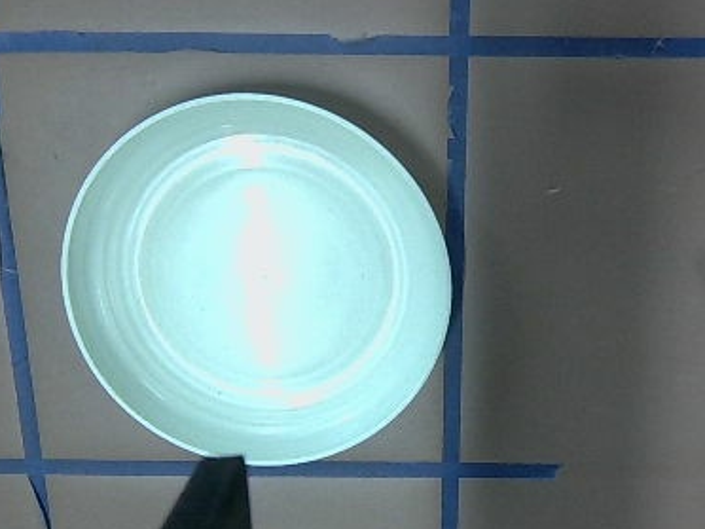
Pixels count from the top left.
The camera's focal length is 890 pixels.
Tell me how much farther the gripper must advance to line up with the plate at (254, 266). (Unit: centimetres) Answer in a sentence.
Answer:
In the pointing direction, the distance still to close between the jaws and the plate at (254, 266) is 30.5 centimetres.
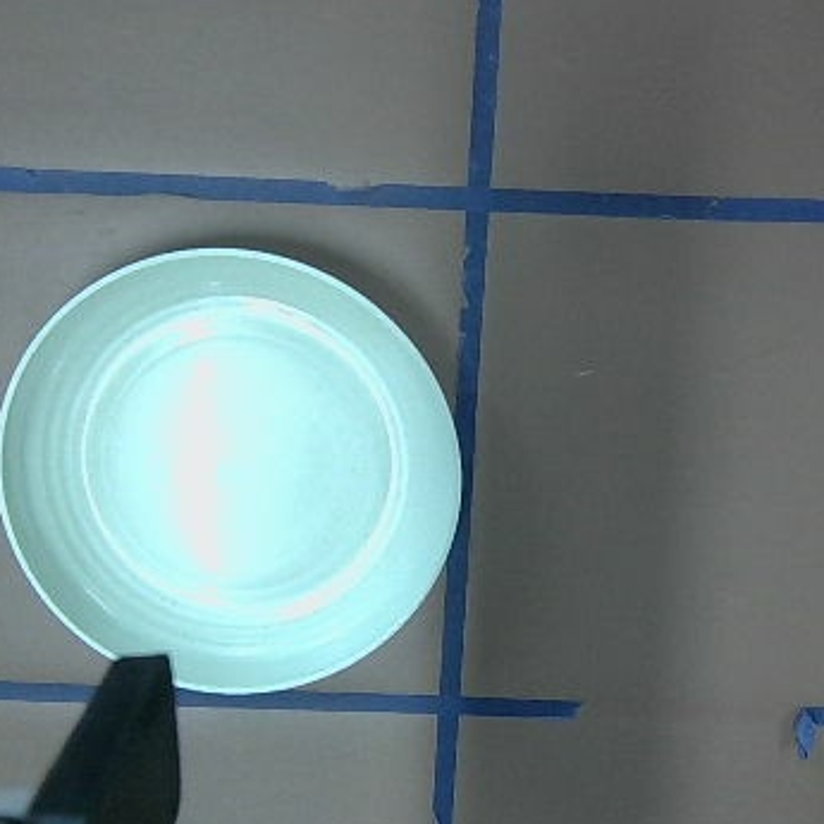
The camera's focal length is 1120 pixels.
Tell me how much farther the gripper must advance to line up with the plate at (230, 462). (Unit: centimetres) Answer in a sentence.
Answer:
In the pointing direction, the distance still to close between the jaws and the plate at (230, 462) is 32.6 centimetres.
